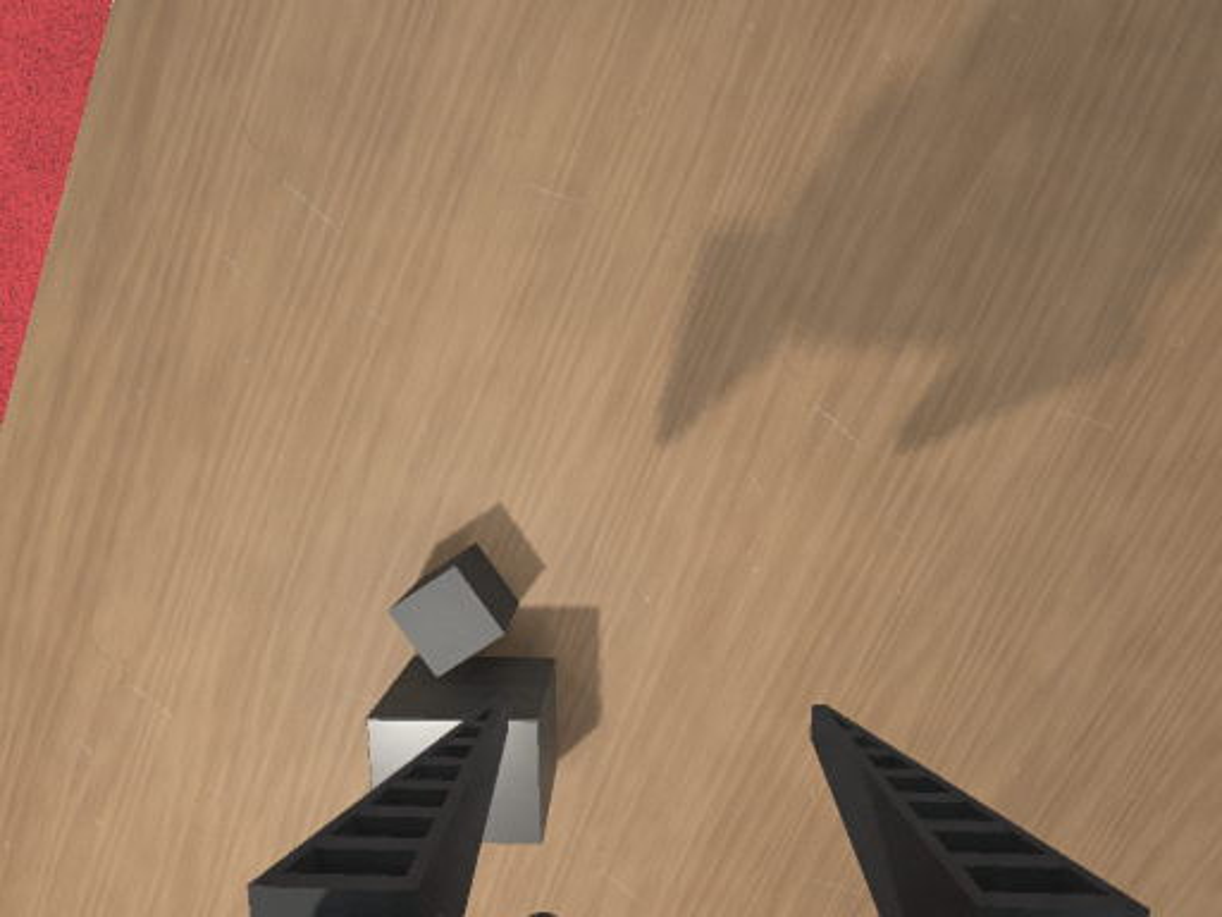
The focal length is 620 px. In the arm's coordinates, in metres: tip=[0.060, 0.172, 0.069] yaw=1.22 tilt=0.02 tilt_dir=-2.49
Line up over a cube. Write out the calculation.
Cube: at (457, 610)
Where the gripper would land: (648, 580)
Error right in the image ~ -0.060 m
Error up in the image ~ -0.002 m
Image right, in the arm's axes = (cos(yaw), sin(yaw)) = (cos(1.22), sin(1.22)) = (0.344, 0.939)
Image up, in the arm's axes = (-sin(yaw), cos(yaw)) = (-0.939, 0.344)
Move = error right * image right + error up * image up = -0.060 * (0.344, 0.939) + (-0.002) * (-0.939, 0.344) = (-0.019, -0.057) m
New position = tip + move = (0.060, 0.172) + (-0.019, -0.057) = (0.041, 0.115) m
Distance to move = sqrt((-0.019)**2 + (-0.057)**2) = 0.060 m
Lined up before the move (within 0.02 m)? 0.060 >= 0.02, so no
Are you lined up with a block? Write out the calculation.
Block: at (449, 700)
Where the gripper would land: (648, 580)
Error right in the image ~ -0.061 m
Error up in the image ~ -0.030 m
Image right, in the arm's axes = (cos(yaw), sin(yaw)) = (cos(1.22), sin(1.22)) = (0.344, 0.939)
Image up, in the arm's axes = (-sin(yaw), cos(yaw)) = (-0.939, 0.344)
Move = error right * image right + error up * image up = -0.061 * (0.344, 0.939) + (-0.030) * (-0.939, 0.344) = (0.007, -0.068) m
New position = tip + move = (0.060, 0.172) + (0.007, -0.068) = (0.067, 0.104) m
Distance to move = sqrt(0.007**2 + (-0.068)**2) = 0.068 m
Lined up (within 0.02 m)? 0.068 >= 0.02, so no
